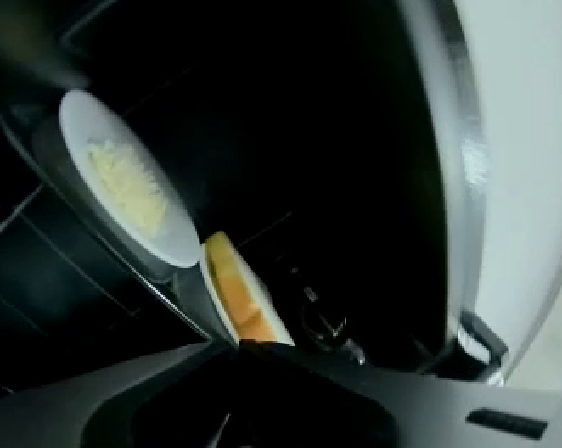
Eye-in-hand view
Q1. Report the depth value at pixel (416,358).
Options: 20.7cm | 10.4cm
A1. 20.7cm

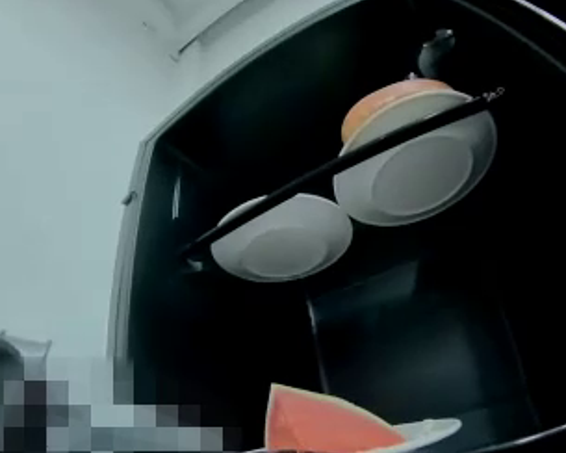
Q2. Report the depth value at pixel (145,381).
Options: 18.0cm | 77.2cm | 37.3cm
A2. 18.0cm

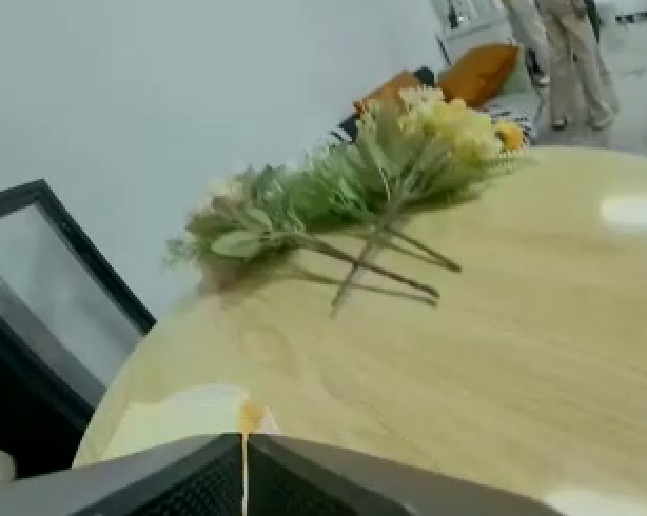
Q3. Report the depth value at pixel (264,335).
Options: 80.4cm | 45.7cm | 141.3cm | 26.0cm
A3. 26.0cm

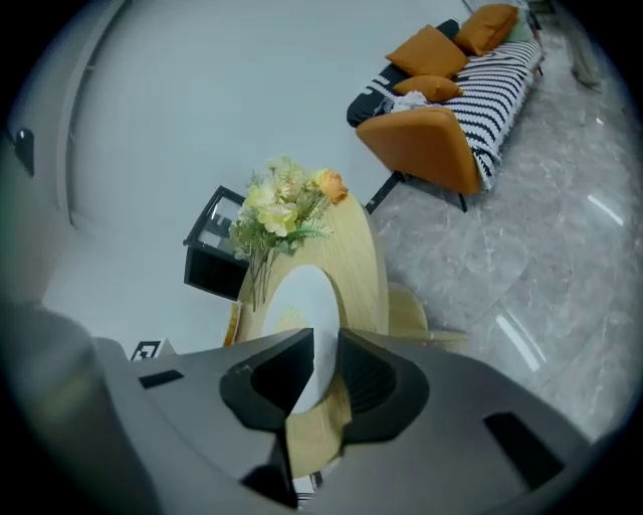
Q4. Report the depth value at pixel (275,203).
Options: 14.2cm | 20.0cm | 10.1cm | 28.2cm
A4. 20.0cm

